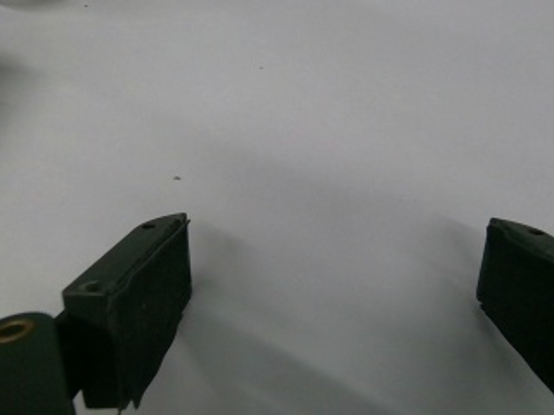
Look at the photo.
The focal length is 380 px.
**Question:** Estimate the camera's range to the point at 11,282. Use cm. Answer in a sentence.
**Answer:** I'd estimate 10.3cm.

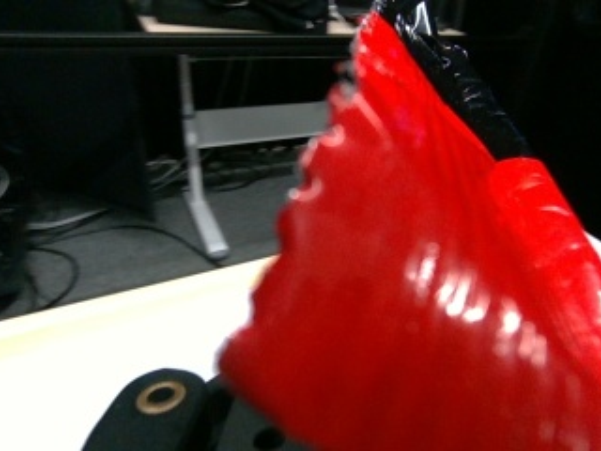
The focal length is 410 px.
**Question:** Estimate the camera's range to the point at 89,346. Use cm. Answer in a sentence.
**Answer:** I'd estimate 33.9cm.

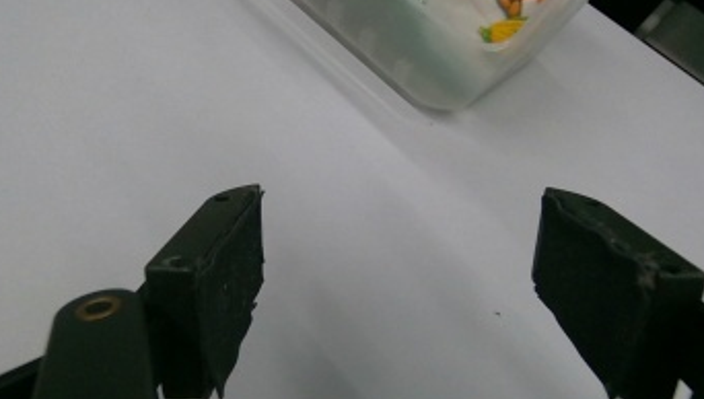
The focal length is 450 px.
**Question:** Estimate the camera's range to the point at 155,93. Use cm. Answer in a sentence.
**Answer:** I'd estimate 18.7cm.

